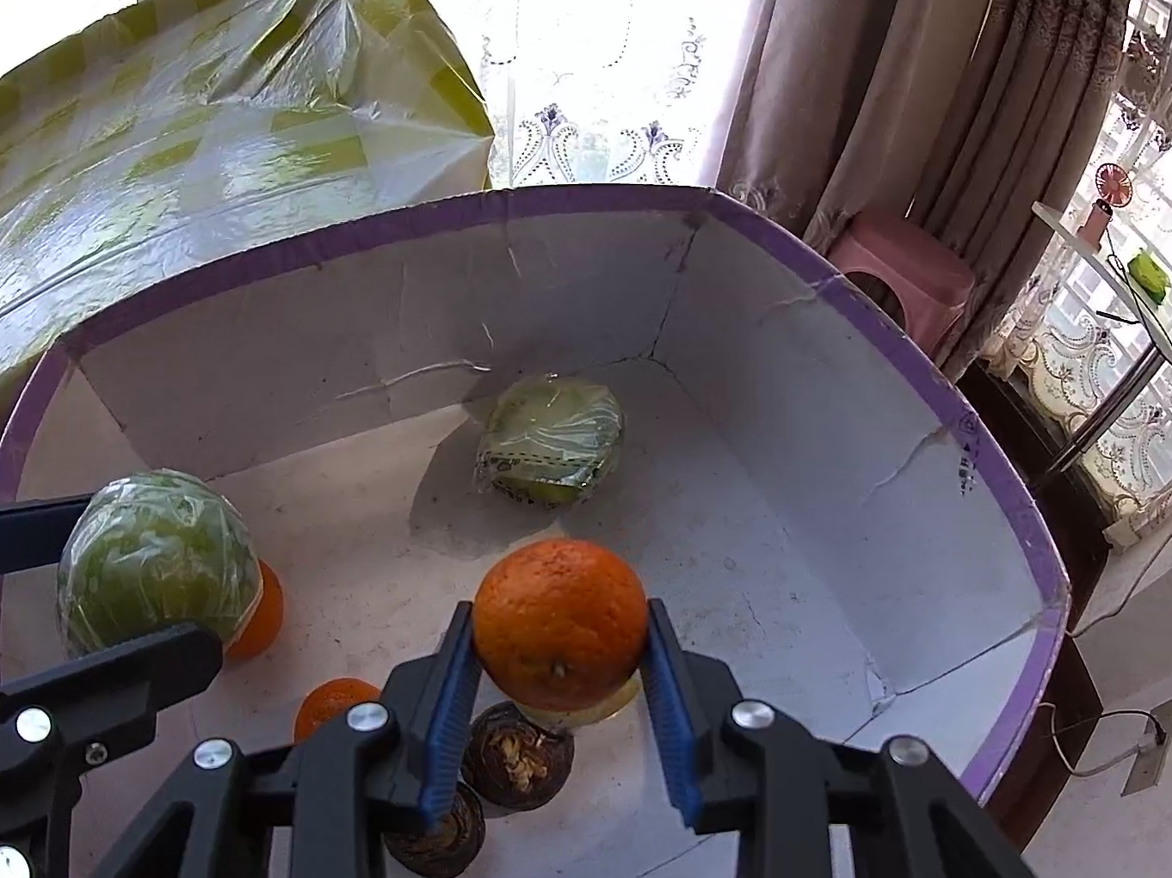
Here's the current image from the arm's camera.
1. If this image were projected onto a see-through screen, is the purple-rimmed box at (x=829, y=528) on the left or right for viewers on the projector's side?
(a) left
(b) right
b
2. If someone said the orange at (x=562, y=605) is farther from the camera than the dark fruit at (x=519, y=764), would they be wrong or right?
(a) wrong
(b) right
a
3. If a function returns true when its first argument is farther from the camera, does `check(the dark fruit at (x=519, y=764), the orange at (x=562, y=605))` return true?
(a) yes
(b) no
a
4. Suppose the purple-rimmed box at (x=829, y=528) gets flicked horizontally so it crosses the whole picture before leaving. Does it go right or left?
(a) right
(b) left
b
